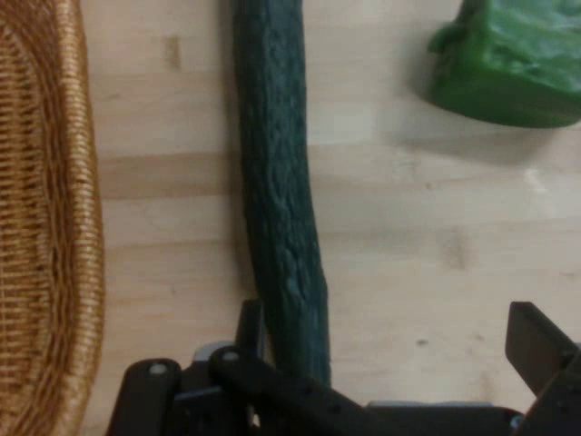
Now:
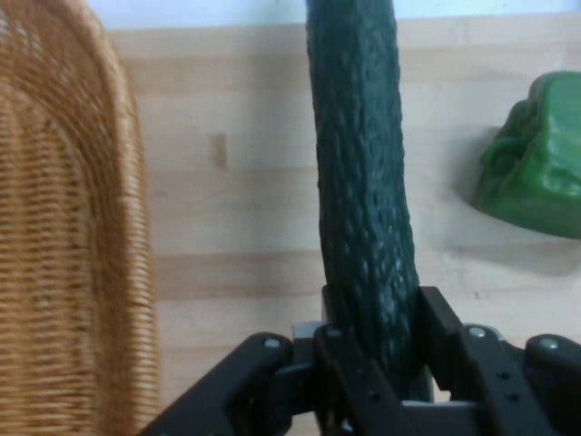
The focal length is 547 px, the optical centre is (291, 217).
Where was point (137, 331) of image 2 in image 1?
[79, 206]
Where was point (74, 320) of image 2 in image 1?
[31, 218]
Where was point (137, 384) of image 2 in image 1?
[79, 256]
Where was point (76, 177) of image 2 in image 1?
[30, 81]
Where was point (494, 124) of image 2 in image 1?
[445, 19]
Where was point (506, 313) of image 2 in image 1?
[456, 203]
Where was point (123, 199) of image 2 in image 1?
[64, 81]
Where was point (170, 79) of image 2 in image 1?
out of view
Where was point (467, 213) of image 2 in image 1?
[421, 108]
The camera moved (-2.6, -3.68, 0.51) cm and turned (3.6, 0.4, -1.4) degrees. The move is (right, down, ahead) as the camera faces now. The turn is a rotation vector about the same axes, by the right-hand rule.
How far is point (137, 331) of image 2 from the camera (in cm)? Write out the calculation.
In image 1: (79, 206)
Lens distortion: small
Without the rotation = (79, 206) rotated by (-3.6, -0.4, 1.4) degrees = (74, 235)
Parallax in y = 235 − 331 = -96 px
Pixels from centre = 235 − 217 = 18 px
Depth = (focal length × move down − pixels from centre × move ahead) ÷ parallax = (547 × (-3.68) − 18 × 0.51) ÷ (-96) = (-2012.96 − 9.18) ÷ (-96) = -2022.14 ÷ (-96) = 21.1 cm
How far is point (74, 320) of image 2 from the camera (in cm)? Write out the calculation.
In image 1: (31, 218)
Lens distortion: small
Without the rotation = (31, 218) rotated by (-3.6, -0.4, 1.4) degrees = (25, 246)
Parallax in y = 246 − 320 = -74 px
Pixels from centre = 246 − 217 = 29 px
Depth = (focal length × move down − pixels from centre × move ahead) ÷ parallax = (547 × (-3.68) − 29 × 0.51) ÷ (-74) = (-2012.96 − 14.79) ÷ (-74) = -2027.75 ÷ (-74) = 27.4 cm
